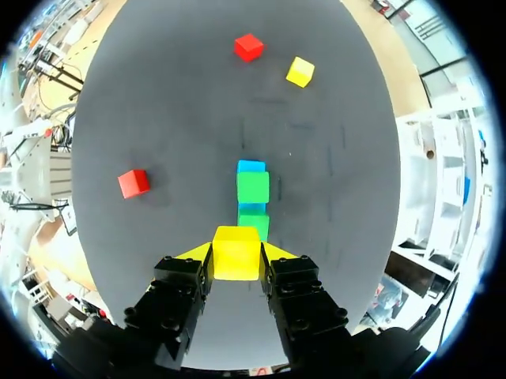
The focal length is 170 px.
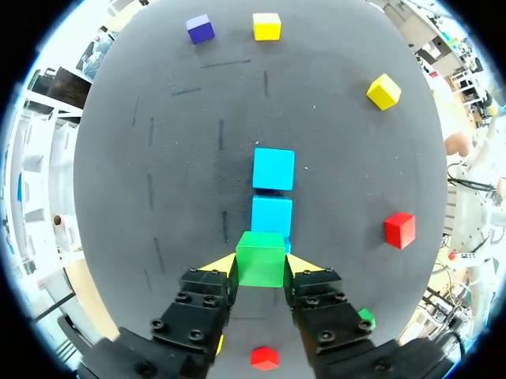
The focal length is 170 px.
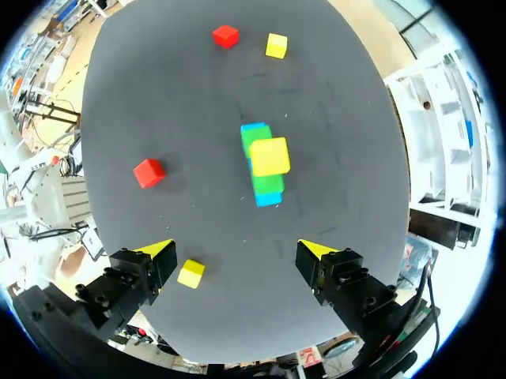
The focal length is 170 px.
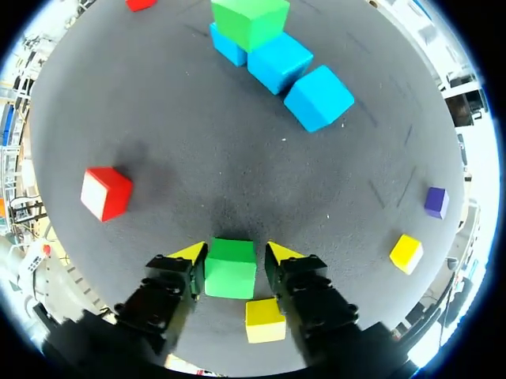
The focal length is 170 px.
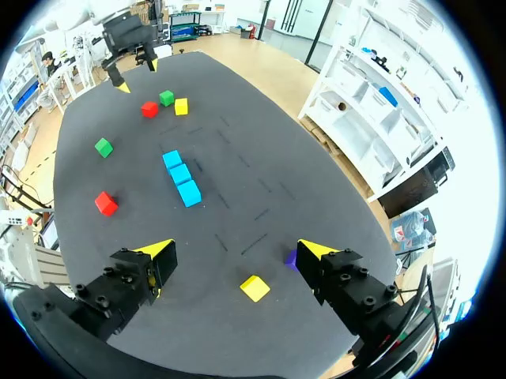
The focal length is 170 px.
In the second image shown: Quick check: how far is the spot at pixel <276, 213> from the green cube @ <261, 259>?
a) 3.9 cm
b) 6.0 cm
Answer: a)
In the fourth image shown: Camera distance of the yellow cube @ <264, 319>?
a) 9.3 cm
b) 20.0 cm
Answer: a)
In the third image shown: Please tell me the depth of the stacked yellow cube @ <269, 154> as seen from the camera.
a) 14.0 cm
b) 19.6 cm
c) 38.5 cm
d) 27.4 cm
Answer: a)
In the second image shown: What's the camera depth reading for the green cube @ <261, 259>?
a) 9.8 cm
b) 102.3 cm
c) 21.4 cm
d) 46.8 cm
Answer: a)
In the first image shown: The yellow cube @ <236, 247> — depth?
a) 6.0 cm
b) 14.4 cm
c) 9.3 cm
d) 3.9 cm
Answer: c)
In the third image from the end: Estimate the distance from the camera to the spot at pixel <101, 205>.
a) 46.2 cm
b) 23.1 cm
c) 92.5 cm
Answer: b)
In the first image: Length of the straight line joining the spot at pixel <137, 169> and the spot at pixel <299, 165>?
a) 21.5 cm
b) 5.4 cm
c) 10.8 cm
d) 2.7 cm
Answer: a)
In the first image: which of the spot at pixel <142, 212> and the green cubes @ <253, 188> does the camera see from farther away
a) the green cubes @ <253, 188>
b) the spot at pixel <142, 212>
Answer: b)
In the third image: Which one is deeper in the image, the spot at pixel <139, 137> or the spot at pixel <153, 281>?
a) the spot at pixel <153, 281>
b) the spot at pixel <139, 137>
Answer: b)
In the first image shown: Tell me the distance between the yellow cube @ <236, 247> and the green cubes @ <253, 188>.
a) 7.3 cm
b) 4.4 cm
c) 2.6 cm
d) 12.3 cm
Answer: a)
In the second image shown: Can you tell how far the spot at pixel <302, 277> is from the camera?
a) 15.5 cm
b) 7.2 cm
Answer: b)
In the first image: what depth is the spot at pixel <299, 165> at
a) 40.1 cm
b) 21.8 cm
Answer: b)
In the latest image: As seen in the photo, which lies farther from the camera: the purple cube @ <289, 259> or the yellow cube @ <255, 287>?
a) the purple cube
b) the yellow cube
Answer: a)
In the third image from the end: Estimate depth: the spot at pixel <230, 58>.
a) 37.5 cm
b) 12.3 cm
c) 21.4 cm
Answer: c)
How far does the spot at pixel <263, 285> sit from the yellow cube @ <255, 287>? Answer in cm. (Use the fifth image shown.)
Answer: 1.2 cm
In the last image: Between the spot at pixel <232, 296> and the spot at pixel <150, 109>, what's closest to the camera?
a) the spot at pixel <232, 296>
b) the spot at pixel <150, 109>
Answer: a)
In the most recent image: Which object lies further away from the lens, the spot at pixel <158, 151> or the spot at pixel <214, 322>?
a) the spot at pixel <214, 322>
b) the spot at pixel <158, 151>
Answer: b)
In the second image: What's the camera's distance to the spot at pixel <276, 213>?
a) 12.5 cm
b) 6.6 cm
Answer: a)
